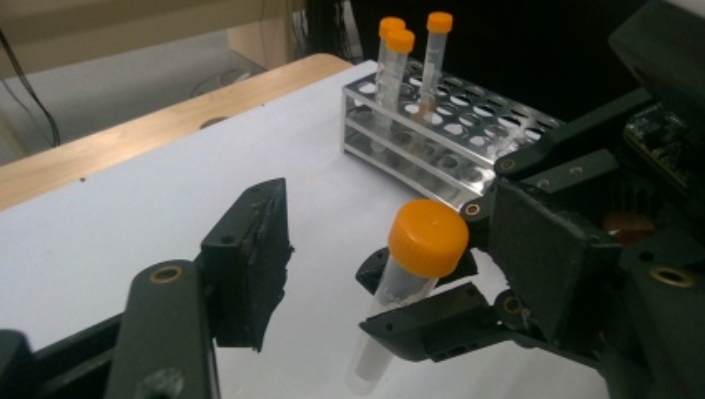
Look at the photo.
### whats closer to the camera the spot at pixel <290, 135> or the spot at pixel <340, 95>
spot at pixel <290, 135>

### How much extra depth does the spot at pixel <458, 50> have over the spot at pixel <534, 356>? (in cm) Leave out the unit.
87

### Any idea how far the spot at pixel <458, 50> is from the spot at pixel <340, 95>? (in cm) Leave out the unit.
79

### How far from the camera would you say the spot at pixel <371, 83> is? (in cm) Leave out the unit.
33

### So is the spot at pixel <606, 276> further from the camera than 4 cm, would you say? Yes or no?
yes

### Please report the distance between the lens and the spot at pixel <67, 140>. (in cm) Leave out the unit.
147

